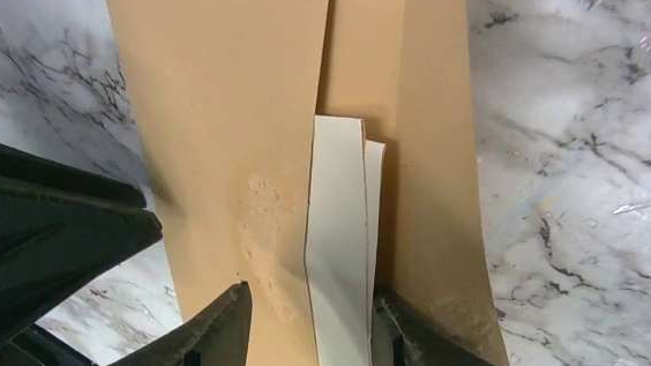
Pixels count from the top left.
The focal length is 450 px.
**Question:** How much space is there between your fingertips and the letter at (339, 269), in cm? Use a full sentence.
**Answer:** Measured from the fingertips, the letter at (339, 269) is 1.6 cm away.

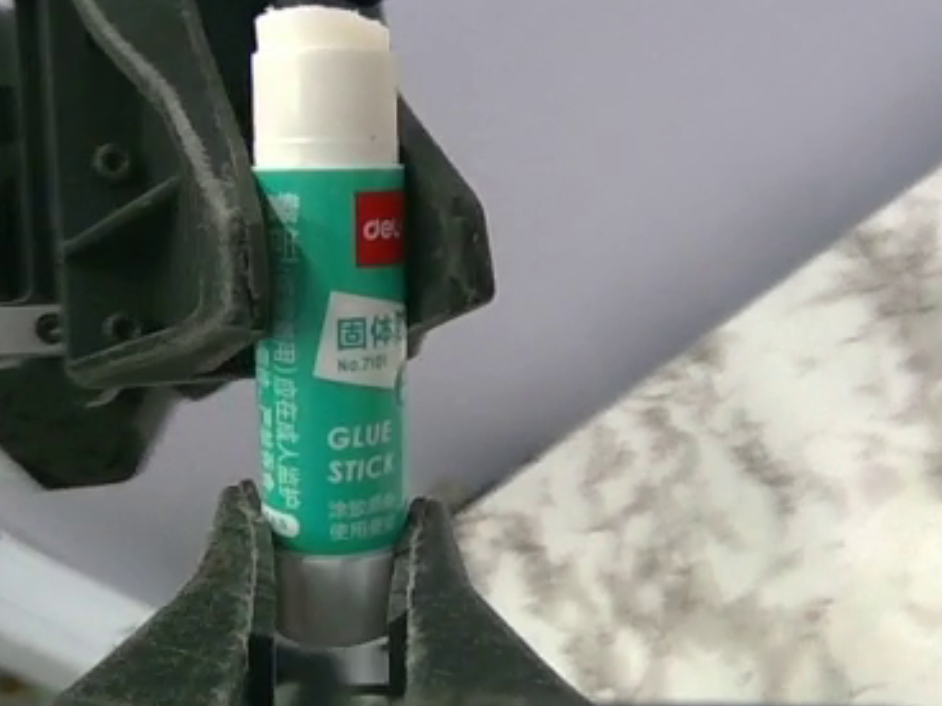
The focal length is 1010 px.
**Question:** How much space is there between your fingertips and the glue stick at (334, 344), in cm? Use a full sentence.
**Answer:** Measured from the fingertips, the glue stick at (334, 344) is 4.0 cm away.

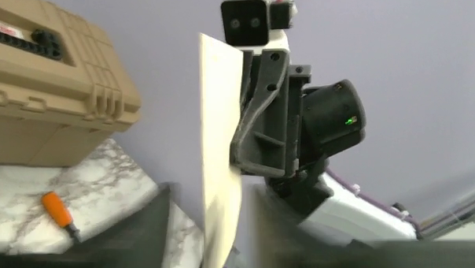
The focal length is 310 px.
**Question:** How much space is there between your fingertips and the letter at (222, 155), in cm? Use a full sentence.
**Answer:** Measured from the fingertips, the letter at (222, 155) is 1.9 cm away.

